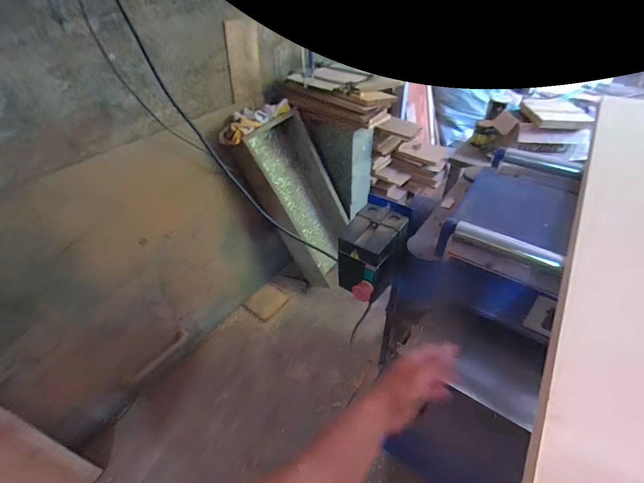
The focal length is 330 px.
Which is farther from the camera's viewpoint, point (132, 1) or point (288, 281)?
point (288, 281)

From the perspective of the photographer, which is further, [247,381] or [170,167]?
[247,381]

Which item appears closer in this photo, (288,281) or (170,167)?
(170,167)

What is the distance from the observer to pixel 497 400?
2.513ft

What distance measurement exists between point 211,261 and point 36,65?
924mm

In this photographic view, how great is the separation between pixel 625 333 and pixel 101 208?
1.48 meters

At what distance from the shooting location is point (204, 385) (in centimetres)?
139.1

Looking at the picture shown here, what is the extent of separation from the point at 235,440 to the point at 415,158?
5.163 ft

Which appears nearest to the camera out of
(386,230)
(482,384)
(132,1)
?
(386,230)

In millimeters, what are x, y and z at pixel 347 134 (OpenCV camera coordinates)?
(119, -490, 1514)

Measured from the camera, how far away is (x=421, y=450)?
3.858 ft

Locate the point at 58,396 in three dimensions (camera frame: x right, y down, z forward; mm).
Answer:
(-964, 569, 1212)

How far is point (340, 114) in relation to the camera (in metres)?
1.46

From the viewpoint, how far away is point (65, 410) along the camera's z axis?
1.23 meters

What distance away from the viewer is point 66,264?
1228 mm

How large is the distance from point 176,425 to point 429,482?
0.97 metres

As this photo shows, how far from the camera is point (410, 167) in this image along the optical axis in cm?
183.1

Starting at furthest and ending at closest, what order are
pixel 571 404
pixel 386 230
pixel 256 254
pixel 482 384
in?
pixel 256 254 → pixel 482 384 → pixel 386 230 → pixel 571 404

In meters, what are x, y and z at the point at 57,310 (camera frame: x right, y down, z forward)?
(-0.990, 0.257, 1.238)

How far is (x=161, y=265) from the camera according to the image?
1391 mm

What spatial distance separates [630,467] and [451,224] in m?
0.39

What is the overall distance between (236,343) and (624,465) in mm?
1459

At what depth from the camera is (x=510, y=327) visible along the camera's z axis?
65.6 centimetres
